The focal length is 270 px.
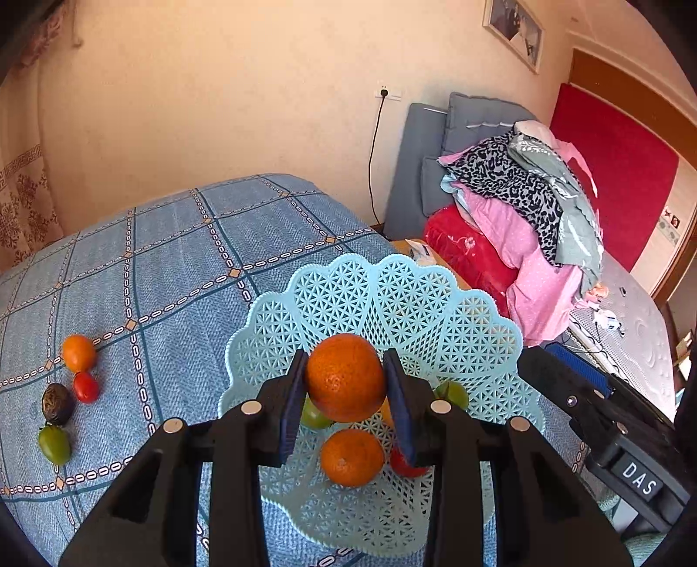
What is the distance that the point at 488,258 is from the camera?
44.69 inches

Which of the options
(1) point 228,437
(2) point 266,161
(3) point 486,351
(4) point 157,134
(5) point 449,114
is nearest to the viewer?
(1) point 228,437

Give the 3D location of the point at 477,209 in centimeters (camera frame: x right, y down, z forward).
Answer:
(63.6, -38.0, 115.1)

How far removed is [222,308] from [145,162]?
926 millimetres

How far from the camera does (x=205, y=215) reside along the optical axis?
1.130 feet

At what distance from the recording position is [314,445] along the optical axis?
157 millimetres

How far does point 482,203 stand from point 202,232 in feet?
3.969

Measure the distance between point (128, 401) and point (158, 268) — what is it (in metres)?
0.163

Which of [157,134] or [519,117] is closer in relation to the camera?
[157,134]

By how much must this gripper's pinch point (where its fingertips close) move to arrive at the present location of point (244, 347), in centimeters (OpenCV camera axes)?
(-6.5, 0.4, 3.0)

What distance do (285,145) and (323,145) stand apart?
0.618ft

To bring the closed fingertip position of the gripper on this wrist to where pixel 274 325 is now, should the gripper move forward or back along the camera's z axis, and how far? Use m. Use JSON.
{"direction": "forward", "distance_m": 0.058}

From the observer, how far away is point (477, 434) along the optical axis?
0.065 meters

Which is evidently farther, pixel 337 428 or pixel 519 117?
pixel 519 117

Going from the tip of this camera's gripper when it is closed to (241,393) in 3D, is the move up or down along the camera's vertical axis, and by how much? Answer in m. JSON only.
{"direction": "down", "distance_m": 0.029}

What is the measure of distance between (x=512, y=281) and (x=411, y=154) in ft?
2.783

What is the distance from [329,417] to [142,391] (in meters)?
0.174

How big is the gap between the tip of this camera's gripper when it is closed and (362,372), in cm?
3.1

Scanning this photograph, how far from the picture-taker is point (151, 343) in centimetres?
19.7

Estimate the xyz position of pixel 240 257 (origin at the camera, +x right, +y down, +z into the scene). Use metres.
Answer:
(-0.116, -0.034, 0.280)

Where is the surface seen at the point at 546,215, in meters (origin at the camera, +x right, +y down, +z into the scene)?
(0.822, -0.298, 0.844)

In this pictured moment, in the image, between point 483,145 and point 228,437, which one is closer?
point 228,437

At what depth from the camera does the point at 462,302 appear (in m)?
0.218

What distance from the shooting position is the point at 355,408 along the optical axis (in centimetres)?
9.9

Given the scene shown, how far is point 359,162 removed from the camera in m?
1.287

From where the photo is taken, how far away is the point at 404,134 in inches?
50.50

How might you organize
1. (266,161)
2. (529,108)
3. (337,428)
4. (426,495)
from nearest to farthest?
(426,495)
(337,428)
(266,161)
(529,108)
